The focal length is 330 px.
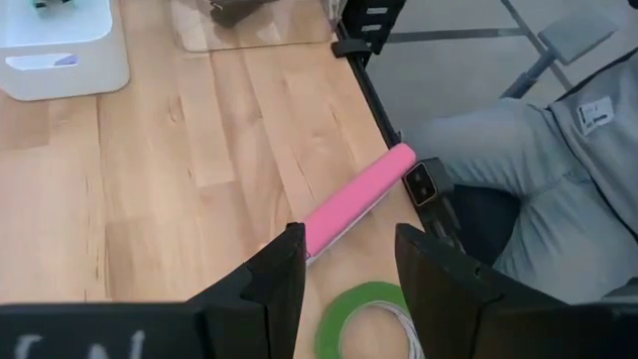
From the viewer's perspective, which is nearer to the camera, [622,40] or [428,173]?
[428,173]

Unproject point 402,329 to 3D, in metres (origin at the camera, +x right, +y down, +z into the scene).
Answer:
(0.087, 0.155, 0.334)

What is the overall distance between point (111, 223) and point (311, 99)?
10.95 inches

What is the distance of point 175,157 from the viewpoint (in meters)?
0.372

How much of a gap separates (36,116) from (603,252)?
945mm

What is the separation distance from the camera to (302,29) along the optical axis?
50.1cm

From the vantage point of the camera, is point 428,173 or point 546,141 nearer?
point 428,173

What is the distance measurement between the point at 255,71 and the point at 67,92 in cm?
21.9

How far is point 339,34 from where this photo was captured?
0.513 metres

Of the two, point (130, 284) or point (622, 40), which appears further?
point (622, 40)

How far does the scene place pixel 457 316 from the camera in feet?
0.220

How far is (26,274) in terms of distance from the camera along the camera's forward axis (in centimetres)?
29.5

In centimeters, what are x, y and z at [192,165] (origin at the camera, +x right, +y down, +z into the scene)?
(-14.4, -1.5, 37.1)

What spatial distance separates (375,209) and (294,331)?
317mm

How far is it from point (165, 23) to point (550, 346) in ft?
1.756

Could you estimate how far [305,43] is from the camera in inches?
19.32

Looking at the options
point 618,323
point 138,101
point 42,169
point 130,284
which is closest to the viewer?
point 618,323

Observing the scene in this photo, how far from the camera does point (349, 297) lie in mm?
319

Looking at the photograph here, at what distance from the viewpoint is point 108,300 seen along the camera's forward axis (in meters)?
0.298

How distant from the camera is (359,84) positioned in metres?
0.476

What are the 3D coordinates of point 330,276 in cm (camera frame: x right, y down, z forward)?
(1.2, 10.4, 34.7)

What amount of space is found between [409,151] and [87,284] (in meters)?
0.336

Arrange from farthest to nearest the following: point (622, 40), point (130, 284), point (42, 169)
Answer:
point (622, 40)
point (42, 169)
point (130, 284)
